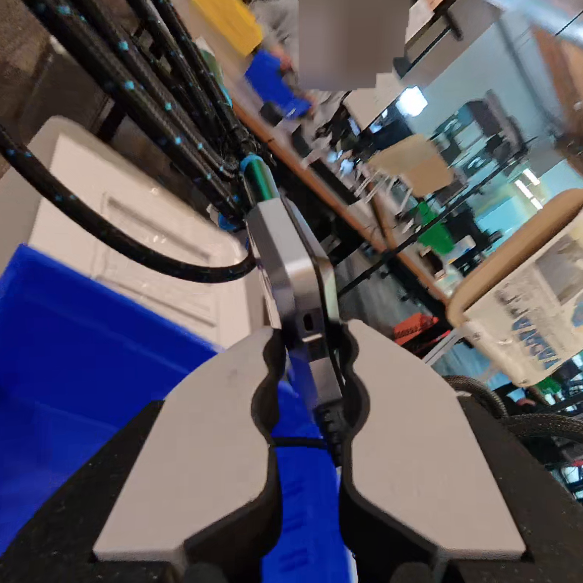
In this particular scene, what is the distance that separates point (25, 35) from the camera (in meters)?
2.163

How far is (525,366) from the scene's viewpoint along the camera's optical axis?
680mm

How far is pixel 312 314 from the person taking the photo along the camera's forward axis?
0.117 m

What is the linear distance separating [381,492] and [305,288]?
0.061 m

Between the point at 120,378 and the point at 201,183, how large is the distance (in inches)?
6.76

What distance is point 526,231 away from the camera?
53.8cm

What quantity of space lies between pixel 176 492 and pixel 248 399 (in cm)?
2.7

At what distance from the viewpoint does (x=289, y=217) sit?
12.7cm

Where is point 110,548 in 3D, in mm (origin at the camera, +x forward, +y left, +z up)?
(59, 28, -41)

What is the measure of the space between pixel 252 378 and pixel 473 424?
5.2cm

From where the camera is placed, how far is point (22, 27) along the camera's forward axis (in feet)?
7.188

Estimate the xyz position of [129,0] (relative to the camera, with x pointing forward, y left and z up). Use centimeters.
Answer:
(12.3, 4.1, 7.3)

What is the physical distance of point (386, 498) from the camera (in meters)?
0.065

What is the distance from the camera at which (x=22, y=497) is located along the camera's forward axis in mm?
210

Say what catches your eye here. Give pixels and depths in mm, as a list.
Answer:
- grey box [287,263]: 113 mm
- blue bin [36,373]: 237 mm
